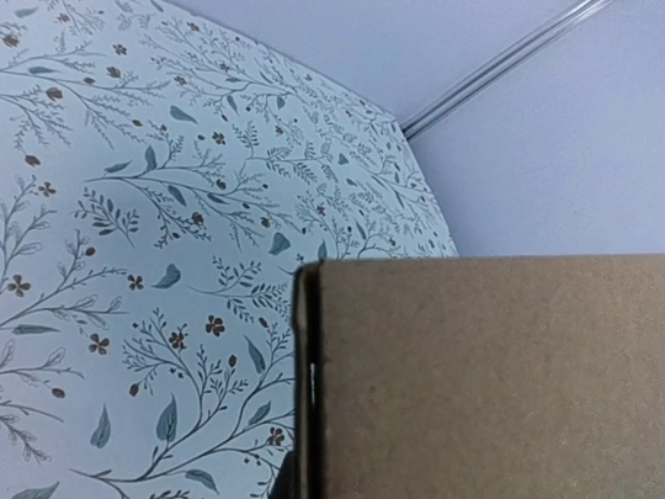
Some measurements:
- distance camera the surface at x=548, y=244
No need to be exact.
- Approximately 691 millimetres.
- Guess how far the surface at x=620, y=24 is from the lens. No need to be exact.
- Approximately 610 millimetres.
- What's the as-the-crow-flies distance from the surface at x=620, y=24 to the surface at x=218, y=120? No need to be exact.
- Approximately 773 millimetres.
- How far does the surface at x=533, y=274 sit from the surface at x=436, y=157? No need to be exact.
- Approximately 845 millimetres.
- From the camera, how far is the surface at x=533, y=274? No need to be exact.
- Approximately 63 millimetres.
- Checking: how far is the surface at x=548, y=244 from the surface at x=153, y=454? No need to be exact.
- Approximately 699 millimetres.
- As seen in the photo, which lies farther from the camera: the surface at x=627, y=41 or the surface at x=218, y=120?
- The surface at x=627, y=41.
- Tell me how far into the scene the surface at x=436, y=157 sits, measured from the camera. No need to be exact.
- Approximately 862 millimetres.
